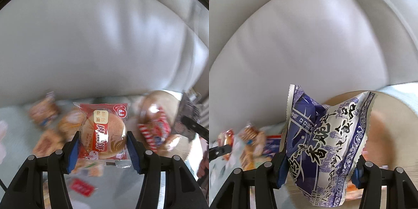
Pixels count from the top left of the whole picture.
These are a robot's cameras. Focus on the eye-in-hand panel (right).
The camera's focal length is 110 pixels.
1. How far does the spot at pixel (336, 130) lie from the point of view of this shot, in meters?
Approx. 0.08 m
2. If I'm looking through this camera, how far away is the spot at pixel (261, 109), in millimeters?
Approx. 324 mm
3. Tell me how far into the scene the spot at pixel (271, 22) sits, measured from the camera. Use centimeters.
Approx. 17 cm
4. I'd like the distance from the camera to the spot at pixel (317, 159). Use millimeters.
Approx. 73 mm
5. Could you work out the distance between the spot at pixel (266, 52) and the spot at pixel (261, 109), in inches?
Approx. 7 in
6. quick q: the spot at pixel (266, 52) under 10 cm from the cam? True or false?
False
